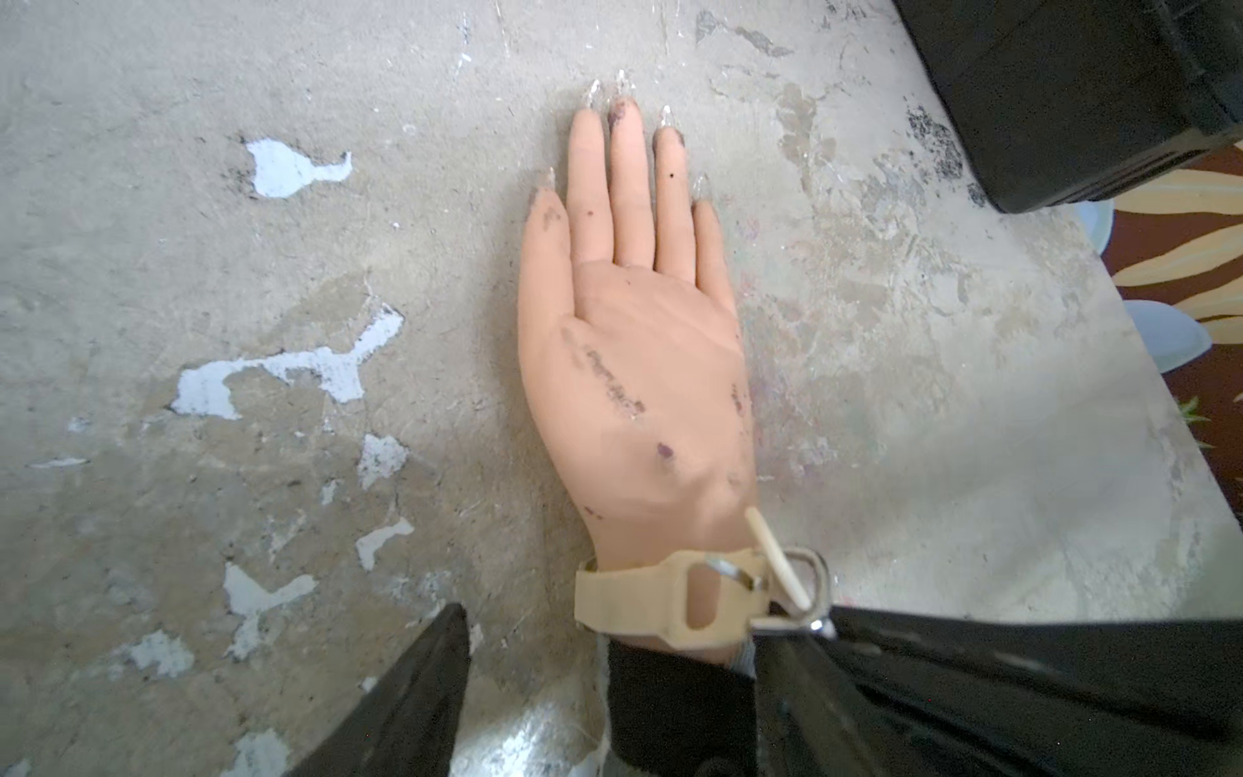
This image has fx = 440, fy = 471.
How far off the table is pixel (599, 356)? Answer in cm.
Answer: About 4.0 centimeters.
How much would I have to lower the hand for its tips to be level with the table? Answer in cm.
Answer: About 5.6 centimeters.
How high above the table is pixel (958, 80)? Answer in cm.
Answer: About 1.6 centimeters.
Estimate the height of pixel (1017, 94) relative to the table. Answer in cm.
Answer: About 4.0 centimeters.
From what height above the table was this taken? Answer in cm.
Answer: About 15.4 centimeters.
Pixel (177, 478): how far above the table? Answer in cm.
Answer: About 0.0 centimeters.
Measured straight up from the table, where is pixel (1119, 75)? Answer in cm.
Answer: About 8.0 centimeters.
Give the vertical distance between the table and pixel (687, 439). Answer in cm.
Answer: About 4.5 centimeters.
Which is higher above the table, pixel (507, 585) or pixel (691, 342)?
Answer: Pixel (691, 342).
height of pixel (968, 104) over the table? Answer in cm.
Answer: About 1.5 centimeters.
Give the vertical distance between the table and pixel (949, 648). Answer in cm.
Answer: About 9.4 centimeters.
